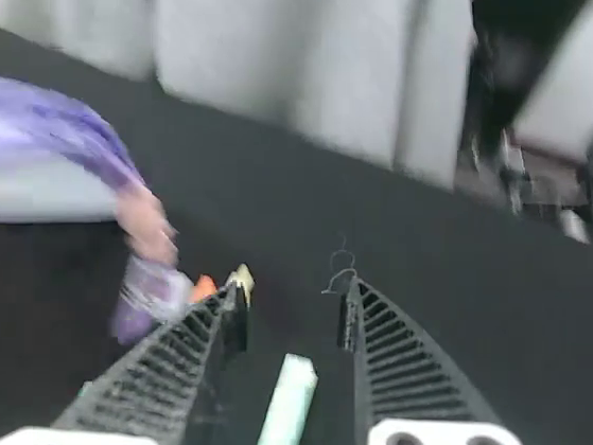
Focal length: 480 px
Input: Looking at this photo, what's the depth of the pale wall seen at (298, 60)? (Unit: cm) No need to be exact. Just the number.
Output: 53
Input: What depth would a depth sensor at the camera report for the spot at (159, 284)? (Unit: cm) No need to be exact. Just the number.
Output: 24
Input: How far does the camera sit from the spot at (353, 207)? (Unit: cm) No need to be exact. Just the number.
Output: 38
